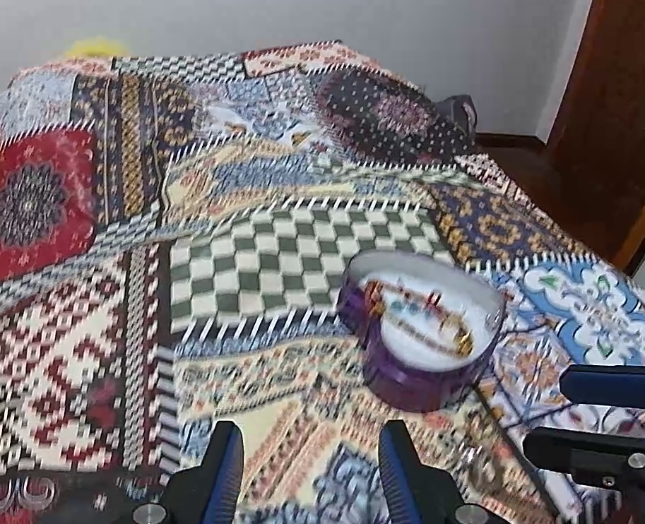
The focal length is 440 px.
What's the straight distance from the patchwork bedspread @ [44, 364] over to the point at [206, 431] (inches)? Number only.
Answer: 4.2
What's the camera depth reading for the point at [352, 301] (inches)? Number only.
Answer: 9.6
The purple heart-shaped box @ [418, 329] is how far from the point at [190, 316] (inches)? Number only.
Answer: 5.2
Could you tell me how far apart the point at [590, 361] and the point at [549, 284] really are (inches)? Number only.
Answer: 3.1
need distance the point at [352, 301] to the point at [130, 22]
Answer in inches. Number only.
Answer: 51.9
Please compare the point at [130, 22] and the patchwork bedspread @ [44, 364] and say which is nearer to the camera.
Answer: patchwork bedspread @ [44, 364]
Depth reading at the purple heart-shaped box @ [418, 329] (inches)? Number only.
Answer: 9.1
Looking at this photo, what's the depth of the point at [590, 361] (inches)? Number only.
Answer: 9.8
